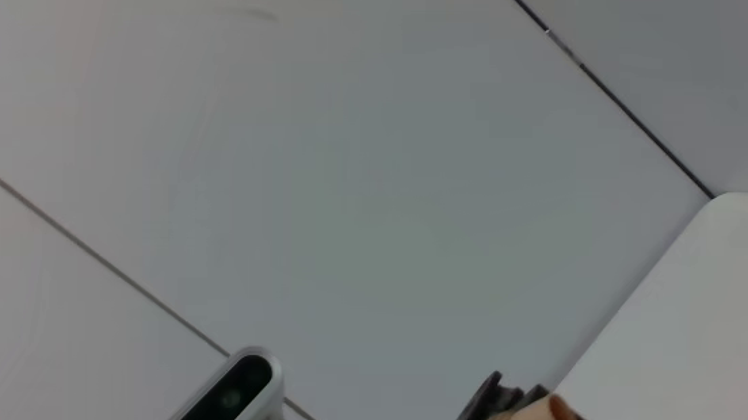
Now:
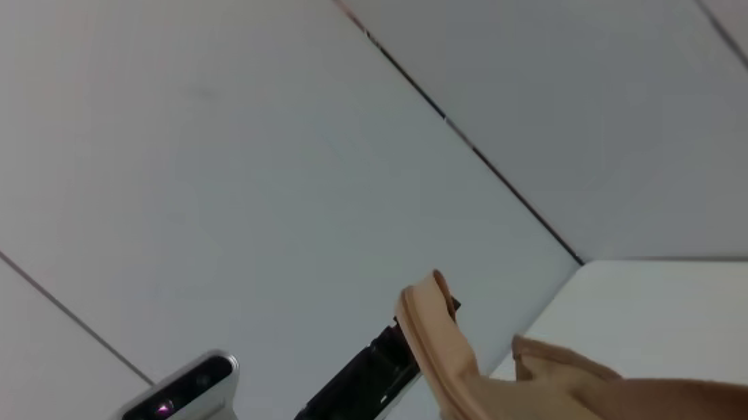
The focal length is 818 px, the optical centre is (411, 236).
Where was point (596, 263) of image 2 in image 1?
[731, 196]
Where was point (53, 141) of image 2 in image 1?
[93, 84]
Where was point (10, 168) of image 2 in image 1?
[47, 118]
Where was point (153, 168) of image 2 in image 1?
[209, 109]
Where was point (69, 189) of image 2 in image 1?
[116, 138]
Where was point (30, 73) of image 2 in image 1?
[59, 5]
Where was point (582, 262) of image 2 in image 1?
[711, 194]
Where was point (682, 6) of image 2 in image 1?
out of view
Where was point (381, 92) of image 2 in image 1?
[468, 2]
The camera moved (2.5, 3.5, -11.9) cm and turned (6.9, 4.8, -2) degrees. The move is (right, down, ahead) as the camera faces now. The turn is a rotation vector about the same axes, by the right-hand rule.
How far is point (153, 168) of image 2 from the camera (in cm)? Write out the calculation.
In image 1: (209, 109)
Lens distortion: small
Without the rotation = (209, 109) rotated by (-6.9, -4.8, 2) degrees = (140, 198)
Shift in y = 198 - 168 = 30 px
Pixels from centre = 198 - 236 = -38 px
Depth = (focal length * move down - pixels from centre * move ahead) / shift = (818 * 3.5 - (-38) * (-11.9)) / 30 = (2863 - 452.2) / 30 = 2410.8 / 30 = 80.4 cm
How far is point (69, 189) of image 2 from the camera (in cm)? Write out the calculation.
In image 1: (116, 138)
Lens distortion: small
Without the rotation = (116, 138) rotated by (-6.9, -4.8, 2) degrees = (41, 224)
Shift in y = 224 - 189 = 35 px
Pixels from centre = 224 - 236 = -12 px
Depth = (focal length * move down - pixels from centre * move ahead) / shift = (818 * 3.5 - (-12) * (-11.9)) / 35 = (2863 - 142.8) / 35 = 2720.2 / 35 = 77.7 cm
